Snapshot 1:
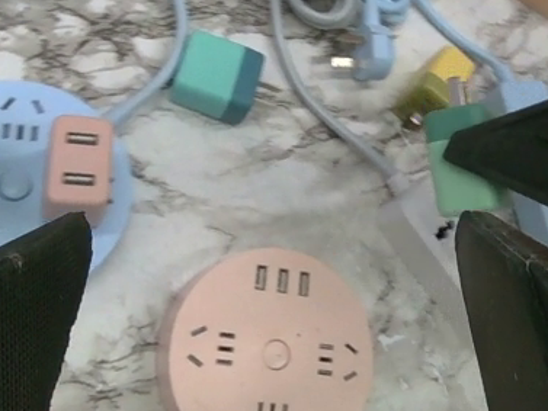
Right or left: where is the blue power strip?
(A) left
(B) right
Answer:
A
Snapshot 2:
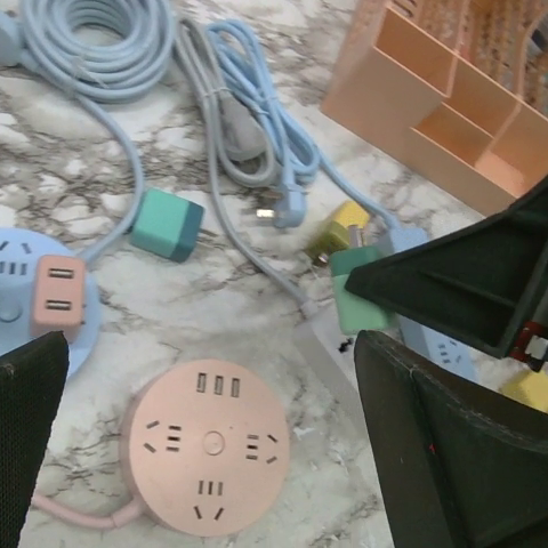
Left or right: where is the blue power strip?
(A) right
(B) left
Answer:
B
